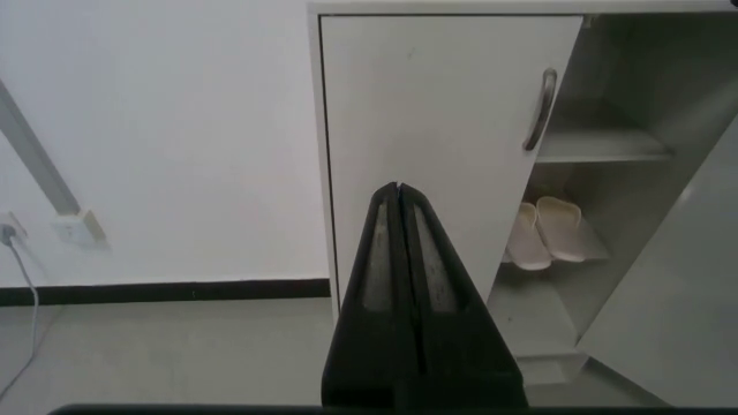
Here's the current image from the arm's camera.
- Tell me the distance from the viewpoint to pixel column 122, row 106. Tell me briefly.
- Its depth is about 24.6 inches.
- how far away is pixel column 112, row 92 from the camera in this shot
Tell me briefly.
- About 24.0 inches from the camera.
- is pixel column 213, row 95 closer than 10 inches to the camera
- No
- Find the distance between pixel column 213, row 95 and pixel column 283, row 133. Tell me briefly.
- About 4.9 inches, straight-line.
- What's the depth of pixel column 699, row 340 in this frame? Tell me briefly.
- I'd say 22.0 inches.
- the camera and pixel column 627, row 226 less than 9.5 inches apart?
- No
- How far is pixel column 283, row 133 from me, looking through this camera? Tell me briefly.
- 26.1 inches from the camera.
